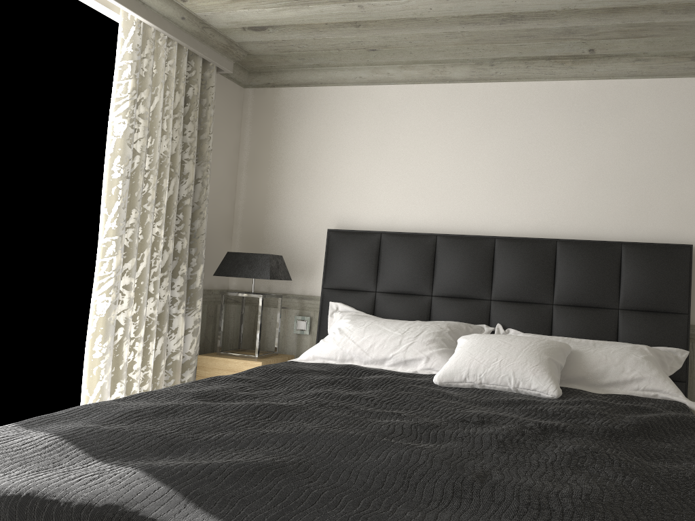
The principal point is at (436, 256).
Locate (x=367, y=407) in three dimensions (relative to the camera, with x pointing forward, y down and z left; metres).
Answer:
(2.36, 0.60, 0.28)

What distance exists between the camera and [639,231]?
376cm

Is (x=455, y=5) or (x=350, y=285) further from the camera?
(x=350, y=285)

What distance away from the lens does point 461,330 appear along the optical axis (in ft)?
11.9

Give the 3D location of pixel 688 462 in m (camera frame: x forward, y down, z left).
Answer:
(1.87, 0.65, -0.79)

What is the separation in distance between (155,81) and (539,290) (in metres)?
2.65

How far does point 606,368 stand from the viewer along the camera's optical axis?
10.2ft

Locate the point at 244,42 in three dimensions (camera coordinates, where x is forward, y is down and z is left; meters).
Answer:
(3.90, -1.40, 1.26)

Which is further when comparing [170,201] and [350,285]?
[350,285]

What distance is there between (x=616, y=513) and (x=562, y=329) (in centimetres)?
236

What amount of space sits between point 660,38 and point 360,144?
2.08 metres

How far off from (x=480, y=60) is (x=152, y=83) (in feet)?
6.66

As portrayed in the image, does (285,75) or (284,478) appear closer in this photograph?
(284,478)

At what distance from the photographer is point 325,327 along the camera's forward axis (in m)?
4.09

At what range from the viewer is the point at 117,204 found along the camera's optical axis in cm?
325

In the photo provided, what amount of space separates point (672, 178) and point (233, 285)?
319cm

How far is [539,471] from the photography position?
1.67 metres

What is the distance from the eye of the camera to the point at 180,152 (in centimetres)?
371

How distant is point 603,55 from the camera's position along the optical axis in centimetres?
372

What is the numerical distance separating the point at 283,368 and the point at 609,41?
2.65 metres

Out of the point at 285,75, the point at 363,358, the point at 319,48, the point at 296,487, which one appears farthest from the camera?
the point at 285,75

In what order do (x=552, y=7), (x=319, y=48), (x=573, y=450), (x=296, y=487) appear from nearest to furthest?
(x=296, y=487) < (x=573, y=450) < (x=552, y=7) < (x=319, y=48)

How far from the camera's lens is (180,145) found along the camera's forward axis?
12.1ft
